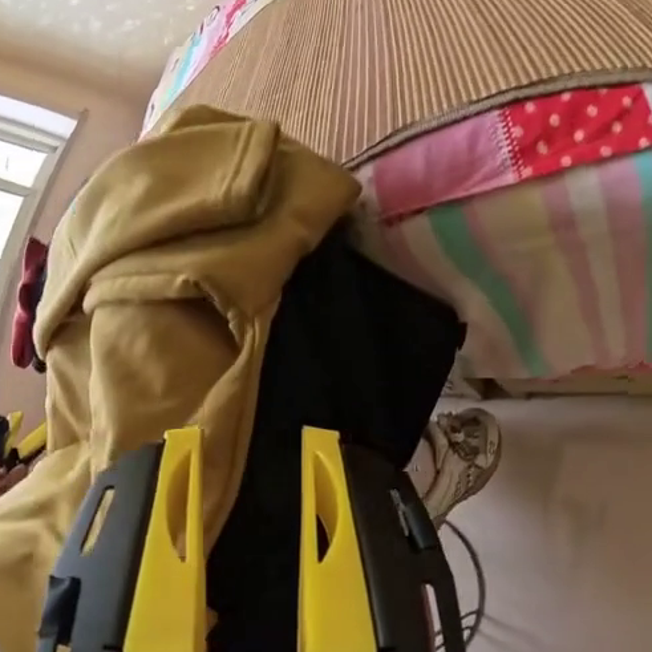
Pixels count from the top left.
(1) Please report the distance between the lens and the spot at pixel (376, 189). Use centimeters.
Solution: Around 34 centimeters
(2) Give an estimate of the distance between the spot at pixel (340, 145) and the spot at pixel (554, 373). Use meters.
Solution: Around 0.39 meters
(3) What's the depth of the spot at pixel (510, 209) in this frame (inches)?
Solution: Around 11 inches
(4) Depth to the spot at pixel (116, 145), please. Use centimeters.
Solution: Around 183 centimeters
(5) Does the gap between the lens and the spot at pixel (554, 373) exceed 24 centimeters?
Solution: Yes
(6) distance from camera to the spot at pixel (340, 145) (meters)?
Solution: Around 0.38 meters
